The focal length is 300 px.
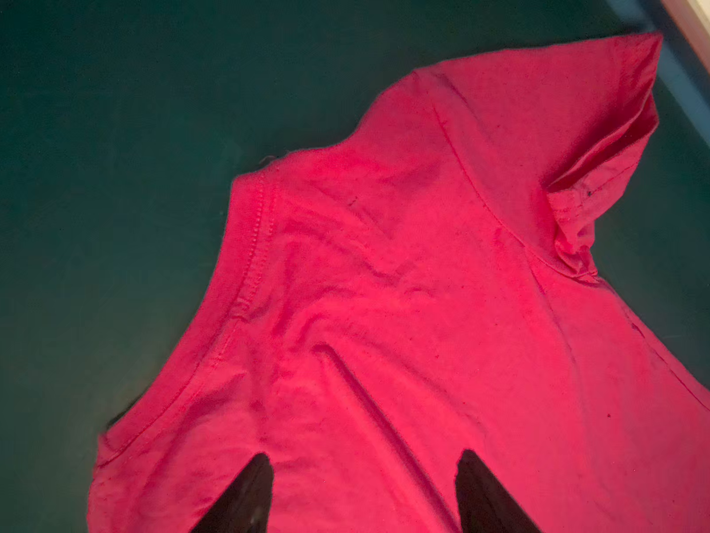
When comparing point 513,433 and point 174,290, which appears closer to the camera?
point 174,290

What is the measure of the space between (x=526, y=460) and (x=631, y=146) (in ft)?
0.831

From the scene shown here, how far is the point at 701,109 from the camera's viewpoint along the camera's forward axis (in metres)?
0.251

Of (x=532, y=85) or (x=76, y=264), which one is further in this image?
(x=532, y=85)

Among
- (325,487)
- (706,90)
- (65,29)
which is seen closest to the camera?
(65,29)

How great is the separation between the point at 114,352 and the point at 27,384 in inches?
1.95

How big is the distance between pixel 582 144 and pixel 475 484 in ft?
0.846

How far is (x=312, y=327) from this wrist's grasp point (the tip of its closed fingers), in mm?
122

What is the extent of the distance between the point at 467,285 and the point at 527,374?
0.315ft

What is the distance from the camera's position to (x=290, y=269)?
0.202 m

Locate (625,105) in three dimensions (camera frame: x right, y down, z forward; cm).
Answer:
(20.8, -11.5, 23.3)

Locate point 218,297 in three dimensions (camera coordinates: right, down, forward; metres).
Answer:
(-0.088, 0.020, 0.195)

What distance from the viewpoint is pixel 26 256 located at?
174mm

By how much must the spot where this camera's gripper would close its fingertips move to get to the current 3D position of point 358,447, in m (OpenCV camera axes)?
(0.001, 0.072, 0.130)

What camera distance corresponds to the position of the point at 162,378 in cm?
19.2

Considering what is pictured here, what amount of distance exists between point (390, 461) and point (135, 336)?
0.653 feet

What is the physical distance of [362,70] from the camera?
199 millimetres

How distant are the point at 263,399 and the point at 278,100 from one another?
0.599ft

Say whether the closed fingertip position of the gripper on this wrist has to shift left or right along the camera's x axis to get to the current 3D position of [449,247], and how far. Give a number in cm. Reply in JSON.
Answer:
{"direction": "right", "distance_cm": 6.8}

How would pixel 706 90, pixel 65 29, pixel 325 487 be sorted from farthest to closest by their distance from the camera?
pixel 706 90 → pixel 325 487 → pixel 65 29

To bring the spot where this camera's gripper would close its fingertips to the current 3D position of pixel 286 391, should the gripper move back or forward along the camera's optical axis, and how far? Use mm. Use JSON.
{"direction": "forward", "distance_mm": 117}

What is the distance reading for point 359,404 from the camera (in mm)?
217

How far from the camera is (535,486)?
0.260 meters

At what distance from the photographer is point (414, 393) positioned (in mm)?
225

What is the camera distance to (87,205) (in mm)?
177

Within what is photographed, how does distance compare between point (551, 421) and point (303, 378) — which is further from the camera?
point (551, 421)

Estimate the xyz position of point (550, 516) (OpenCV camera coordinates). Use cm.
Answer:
(19.1, 22.6, 26.7)
